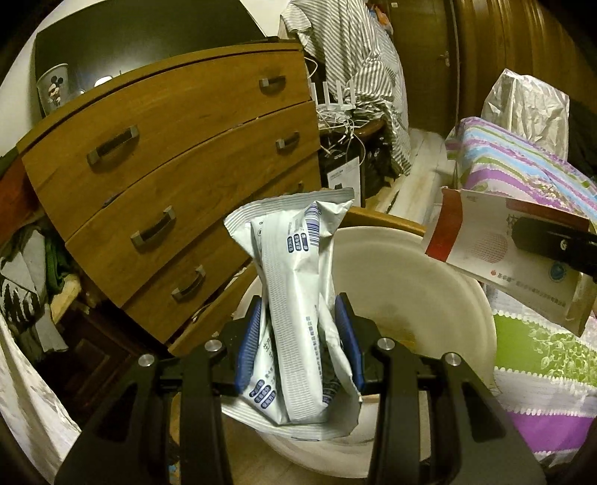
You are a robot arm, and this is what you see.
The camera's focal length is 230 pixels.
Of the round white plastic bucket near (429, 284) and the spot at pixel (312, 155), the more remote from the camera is the spot at pixel (312, 155).
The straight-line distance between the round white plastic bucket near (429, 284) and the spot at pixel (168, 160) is 18.8 inches.
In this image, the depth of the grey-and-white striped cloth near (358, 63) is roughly 36.1 inches.
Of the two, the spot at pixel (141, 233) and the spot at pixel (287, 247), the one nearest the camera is the spot at pixel (287, 247).
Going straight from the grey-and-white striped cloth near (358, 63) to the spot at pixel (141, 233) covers 50.3 inches.
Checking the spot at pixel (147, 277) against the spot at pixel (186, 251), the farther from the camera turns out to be the spot at pixel (186, 251).
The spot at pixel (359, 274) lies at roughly 11.3 inches from the camera.
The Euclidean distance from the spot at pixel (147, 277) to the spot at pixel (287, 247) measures 16.9 inches.
